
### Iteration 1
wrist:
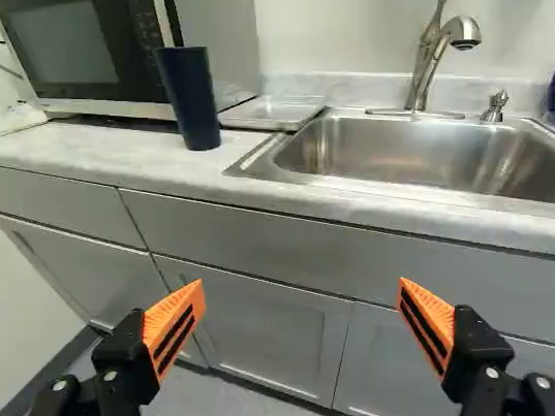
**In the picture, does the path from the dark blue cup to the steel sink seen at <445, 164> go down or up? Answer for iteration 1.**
down


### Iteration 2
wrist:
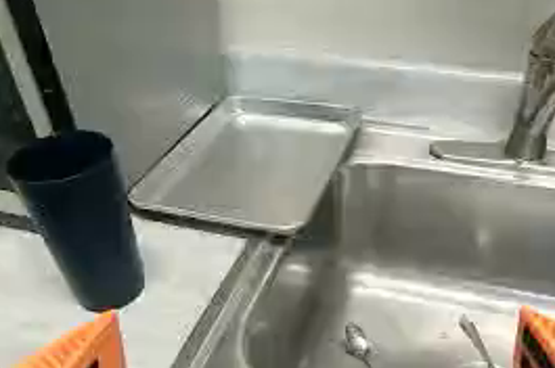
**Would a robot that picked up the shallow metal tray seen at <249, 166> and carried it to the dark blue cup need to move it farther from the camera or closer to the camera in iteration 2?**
closer

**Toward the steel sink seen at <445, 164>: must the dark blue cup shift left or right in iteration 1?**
right

